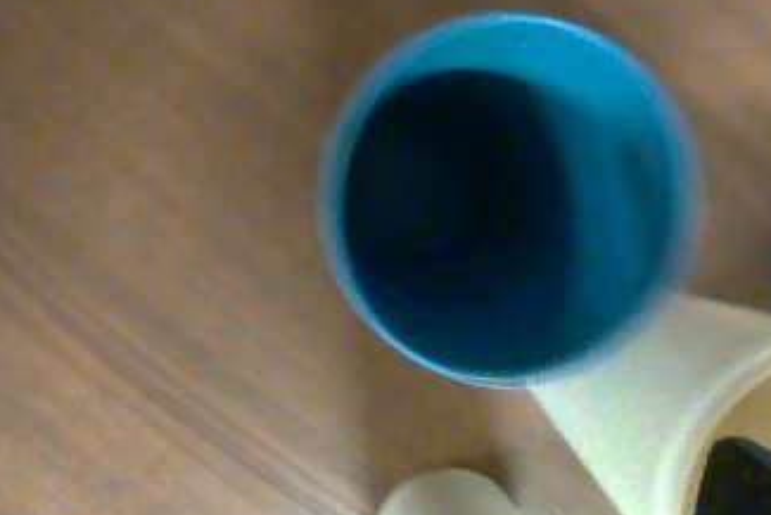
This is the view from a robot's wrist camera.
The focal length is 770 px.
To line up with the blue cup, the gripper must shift right.
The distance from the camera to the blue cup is 322 millimetres.
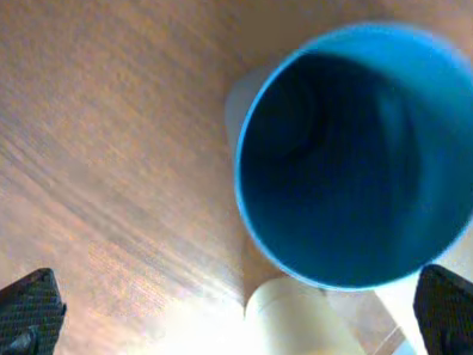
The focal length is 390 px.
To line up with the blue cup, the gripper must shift right.
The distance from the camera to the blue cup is 222 millimetres.
